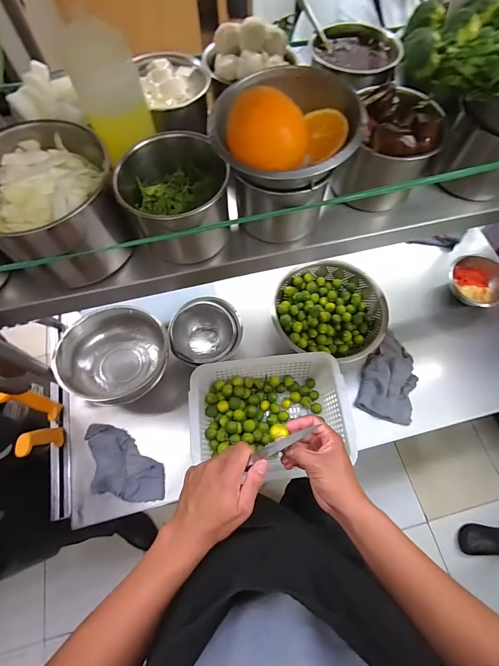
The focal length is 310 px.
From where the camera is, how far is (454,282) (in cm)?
79.9

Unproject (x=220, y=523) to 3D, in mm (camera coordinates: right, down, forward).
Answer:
(-36, 238, 388)

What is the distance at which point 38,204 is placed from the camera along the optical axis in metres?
0.320

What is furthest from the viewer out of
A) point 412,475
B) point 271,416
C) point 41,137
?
point 412,475

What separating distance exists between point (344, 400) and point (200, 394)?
0.300m

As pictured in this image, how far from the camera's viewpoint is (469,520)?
1.340 metres

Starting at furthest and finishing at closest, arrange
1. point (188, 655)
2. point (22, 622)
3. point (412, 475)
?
1. point (412, 475)
2. point (22, 622)
3. point (188, 655)

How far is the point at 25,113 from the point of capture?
14.61 inches

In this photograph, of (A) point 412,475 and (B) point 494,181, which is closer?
(B) point 494,181

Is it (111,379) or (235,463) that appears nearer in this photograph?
(235,463)

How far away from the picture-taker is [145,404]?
844 mm

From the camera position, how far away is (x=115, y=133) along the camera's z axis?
34.9 centimetres

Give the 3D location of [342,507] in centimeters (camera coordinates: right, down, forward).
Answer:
(12.1, 22.6, 39.9)

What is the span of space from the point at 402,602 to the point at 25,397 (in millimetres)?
726

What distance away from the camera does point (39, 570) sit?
4.266 ft

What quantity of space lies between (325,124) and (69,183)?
267 mm

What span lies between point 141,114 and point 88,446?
2.087ft

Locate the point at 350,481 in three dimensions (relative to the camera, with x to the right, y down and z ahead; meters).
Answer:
(0.137, 0.201, 0.419)

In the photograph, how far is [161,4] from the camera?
197.1cm

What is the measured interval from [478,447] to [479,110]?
5.420ft

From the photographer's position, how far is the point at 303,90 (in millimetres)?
322

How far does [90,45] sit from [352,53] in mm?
357

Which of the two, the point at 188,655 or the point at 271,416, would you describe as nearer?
the point at 188,655
